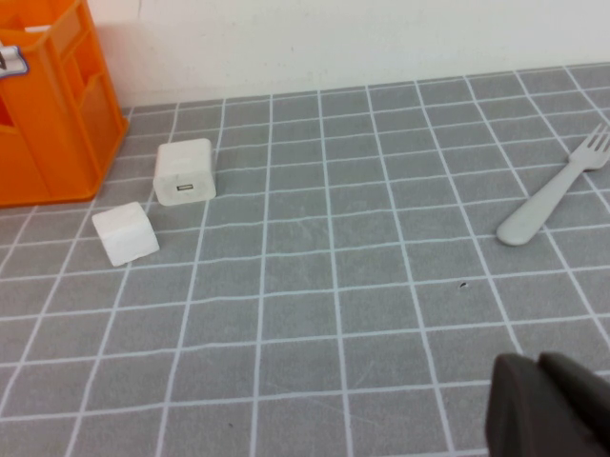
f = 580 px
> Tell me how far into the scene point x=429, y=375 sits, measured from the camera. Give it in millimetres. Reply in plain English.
Roughly 330 millimetres.
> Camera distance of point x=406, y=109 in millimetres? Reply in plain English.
Somewhere near 588 millimetres.
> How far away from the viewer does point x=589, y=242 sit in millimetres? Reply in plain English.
Looks like 407 millimetres.
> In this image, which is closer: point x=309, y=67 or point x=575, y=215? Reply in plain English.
That would be point x=575, y=215.
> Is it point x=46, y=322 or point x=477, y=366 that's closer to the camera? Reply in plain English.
point x=477, y=366
